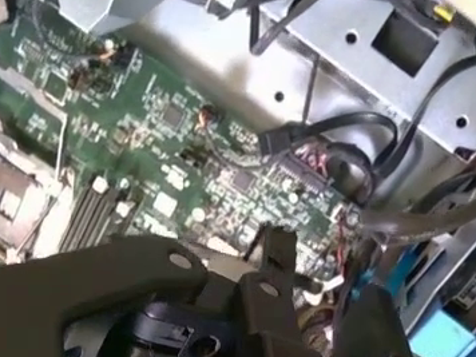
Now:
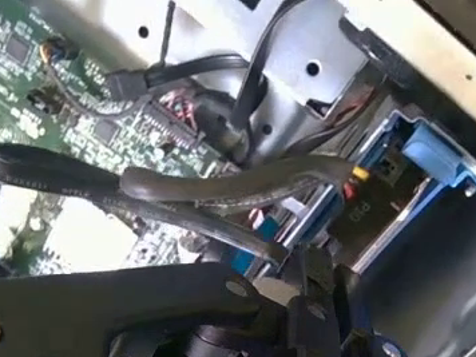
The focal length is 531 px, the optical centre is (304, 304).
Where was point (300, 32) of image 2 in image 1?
[453, 93]
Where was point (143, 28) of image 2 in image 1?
[279, 93]
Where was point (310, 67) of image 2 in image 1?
[459, 121]
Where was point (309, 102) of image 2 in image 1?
[457, 149]
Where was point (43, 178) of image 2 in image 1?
moved
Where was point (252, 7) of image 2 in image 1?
[412, 75]
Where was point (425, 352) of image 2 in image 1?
out of view
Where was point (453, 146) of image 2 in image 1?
out of view
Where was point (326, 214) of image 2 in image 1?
out of view
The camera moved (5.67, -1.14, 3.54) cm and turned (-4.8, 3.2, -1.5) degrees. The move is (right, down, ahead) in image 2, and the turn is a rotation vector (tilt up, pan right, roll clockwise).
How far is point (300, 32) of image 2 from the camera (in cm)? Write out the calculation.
Match in image 1: (453, 93)
Lens distortion: small
Corrected for the turn = (453, 93) rotated by (4.8, -3.2, 1.5) degrees = (433, 47)
Shift in x = 433 − 300 = 133 px
Pixels from centre = 433 − 304 = 129 px
Depth = (focal length × move right − pixels from centre × move ahead) / shift = (531 × 5.67 − 129 × 3.54) / 133 = (3010.77 − 456.66) / 133 = 2554.11 / 133 = 19.2 cm
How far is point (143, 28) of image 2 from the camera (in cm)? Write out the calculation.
Match in image 1: (279, 93)
Lens distortion: small
Corrected for the turn = (279, 93) rotated by (4.8, -3.2, 1.5) degrees = (254, 38)
Shift in x = 254 − 143 = 111 px
Pixels from centre = 254 − 304 = -50 px
Depth = (focal length × move right − pixels from centre × move ahead) / shift = (531 × 5.67 − (-50) × 3.54) / 111 = (3010.77 − (-177)) / 111 = 3187.77 / 111 = 28.7 cm
